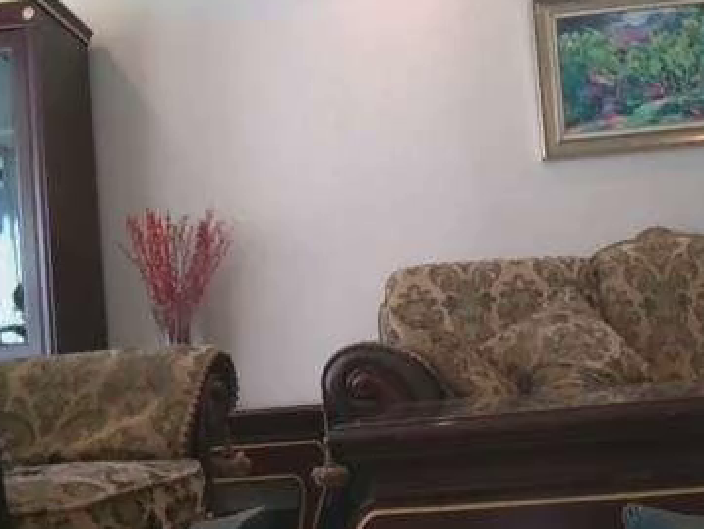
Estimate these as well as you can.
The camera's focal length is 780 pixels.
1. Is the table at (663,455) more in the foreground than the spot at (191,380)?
Yes
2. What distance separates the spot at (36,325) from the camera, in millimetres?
Around 2778 mm
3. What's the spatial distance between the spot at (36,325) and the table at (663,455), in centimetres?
Around 242.3 cm
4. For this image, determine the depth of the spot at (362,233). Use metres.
Around 3.074 m
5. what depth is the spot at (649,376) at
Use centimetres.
Around 243.8 cm
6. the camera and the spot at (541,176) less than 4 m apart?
Yes
